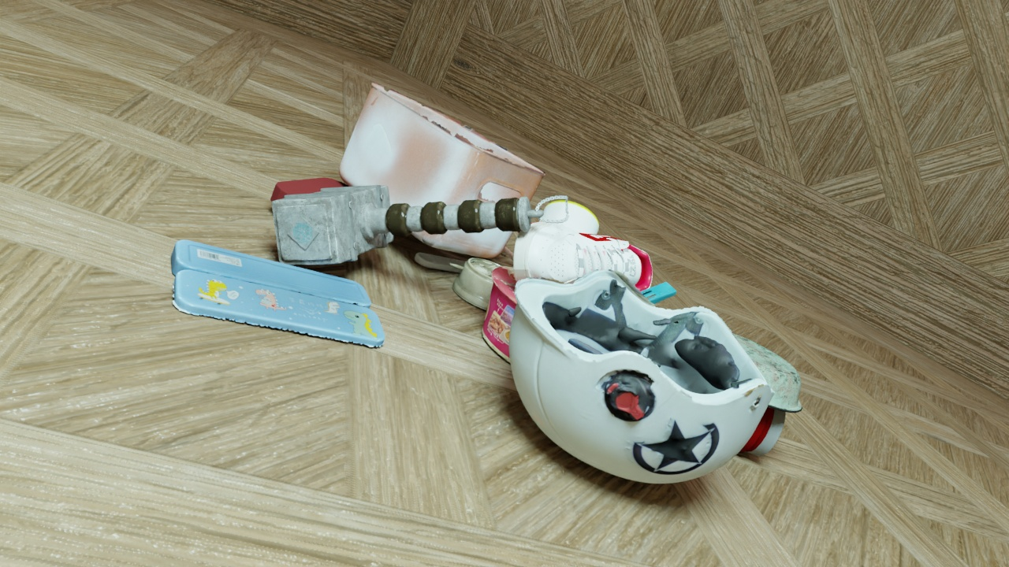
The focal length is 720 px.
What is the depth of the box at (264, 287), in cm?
73.6
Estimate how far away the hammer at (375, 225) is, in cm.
84.6
